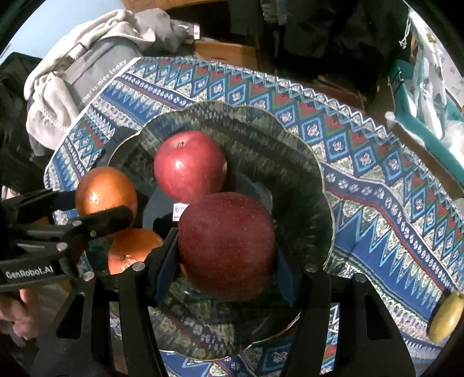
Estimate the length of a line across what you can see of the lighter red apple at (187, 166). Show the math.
True size ≈ 6.7 cm
Edge pixels: (156, 181), (222, 151)
Size in pixels = √((222 - 156)² + (181 - 151)²) = 72 px
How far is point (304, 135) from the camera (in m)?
0.181
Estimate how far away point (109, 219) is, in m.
0.103
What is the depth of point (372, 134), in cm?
15.1
